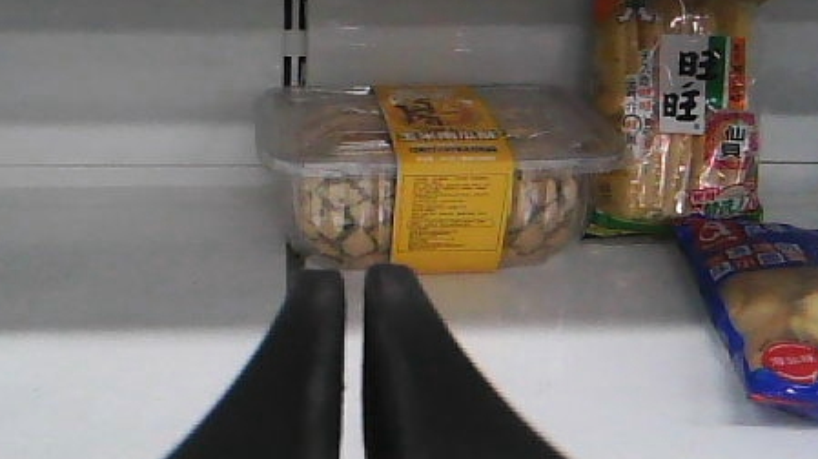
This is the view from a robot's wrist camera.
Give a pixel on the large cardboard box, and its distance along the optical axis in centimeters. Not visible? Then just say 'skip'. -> skip
